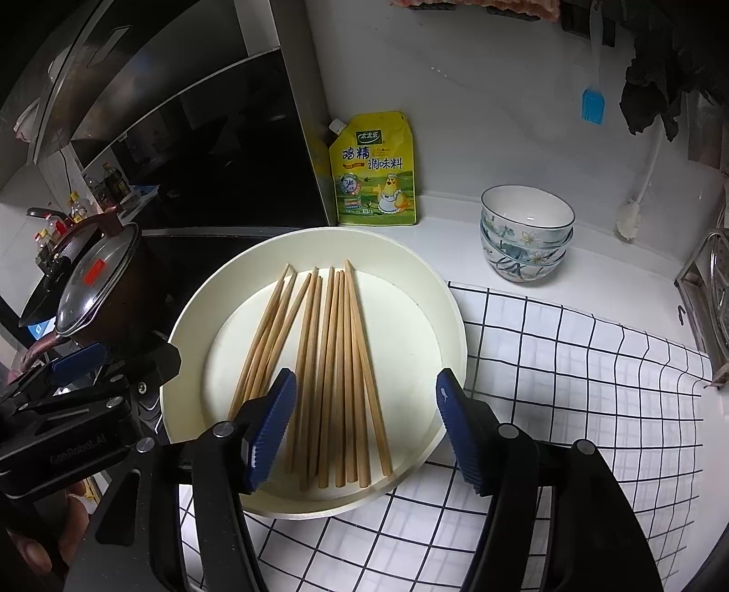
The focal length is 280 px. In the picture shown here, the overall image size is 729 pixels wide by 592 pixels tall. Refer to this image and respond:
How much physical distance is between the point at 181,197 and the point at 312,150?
346mm

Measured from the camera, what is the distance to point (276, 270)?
0.34m

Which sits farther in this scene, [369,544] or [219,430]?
[369,544]

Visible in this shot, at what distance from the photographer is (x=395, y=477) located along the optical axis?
16.4cm

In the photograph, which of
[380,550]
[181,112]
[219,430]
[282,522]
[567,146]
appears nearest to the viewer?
[219,430]

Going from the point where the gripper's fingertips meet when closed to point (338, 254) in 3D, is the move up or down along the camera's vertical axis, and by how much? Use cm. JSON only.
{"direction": "up", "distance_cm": 10.4}

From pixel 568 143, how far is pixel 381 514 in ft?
1.59

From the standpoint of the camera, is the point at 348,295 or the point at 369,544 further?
the point at 348,295

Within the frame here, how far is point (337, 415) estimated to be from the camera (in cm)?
23.8

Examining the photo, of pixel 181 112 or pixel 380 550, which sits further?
pixel 181 112

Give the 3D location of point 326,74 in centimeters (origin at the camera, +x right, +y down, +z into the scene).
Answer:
(-5.6, -33.4, 28.8)

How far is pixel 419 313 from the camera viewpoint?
293 mm

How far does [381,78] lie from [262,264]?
29.8cm

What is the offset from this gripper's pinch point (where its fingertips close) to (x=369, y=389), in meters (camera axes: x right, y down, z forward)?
(0.002, 0.035, 0.120)

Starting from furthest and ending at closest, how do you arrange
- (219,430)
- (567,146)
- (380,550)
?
(567,146) → (380,550) → (219,430)

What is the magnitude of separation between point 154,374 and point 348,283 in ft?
0.79

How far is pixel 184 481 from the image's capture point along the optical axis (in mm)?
58

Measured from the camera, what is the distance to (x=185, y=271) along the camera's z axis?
16.49 inches

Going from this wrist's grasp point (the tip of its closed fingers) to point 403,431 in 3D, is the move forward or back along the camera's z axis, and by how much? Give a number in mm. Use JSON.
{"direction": "forward", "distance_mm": 95}

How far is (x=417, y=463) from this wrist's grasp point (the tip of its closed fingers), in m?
0.08

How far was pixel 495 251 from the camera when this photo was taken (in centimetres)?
29.3

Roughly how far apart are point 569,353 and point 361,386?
0.24 metres

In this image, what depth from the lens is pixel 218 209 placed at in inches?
17.99

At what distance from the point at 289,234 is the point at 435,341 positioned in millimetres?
204

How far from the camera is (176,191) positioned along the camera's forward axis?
1.477 feet

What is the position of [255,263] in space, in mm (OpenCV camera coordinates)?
(-135, -58, 320)

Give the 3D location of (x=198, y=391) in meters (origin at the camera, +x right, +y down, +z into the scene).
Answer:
(-0.188, 0.091, 0.265)
